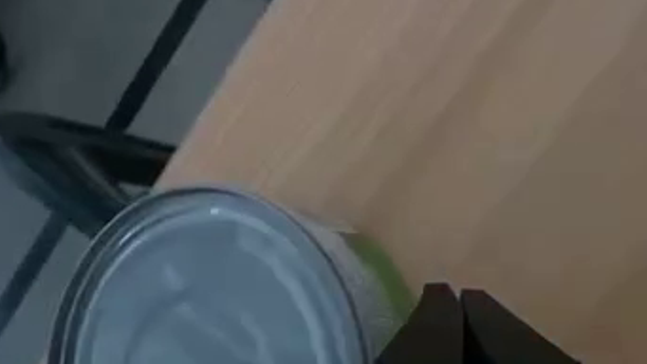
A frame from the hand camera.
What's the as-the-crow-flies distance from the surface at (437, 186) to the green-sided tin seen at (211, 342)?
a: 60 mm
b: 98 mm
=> a
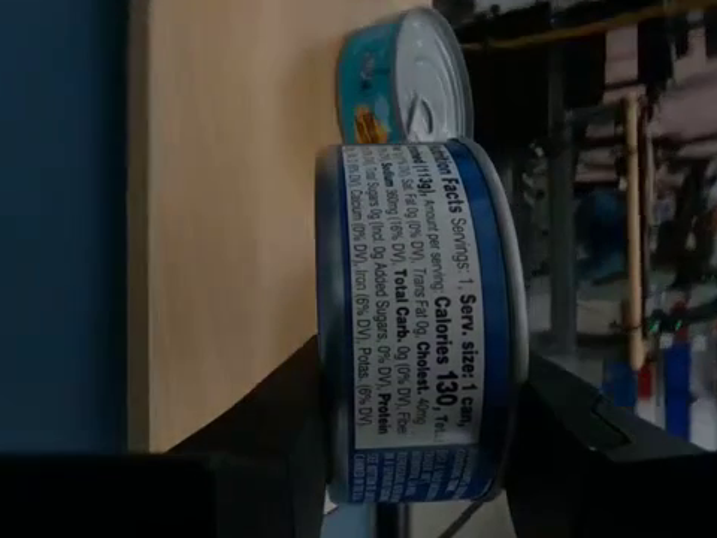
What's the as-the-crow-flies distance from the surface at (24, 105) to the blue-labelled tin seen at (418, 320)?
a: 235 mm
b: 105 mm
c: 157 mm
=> c
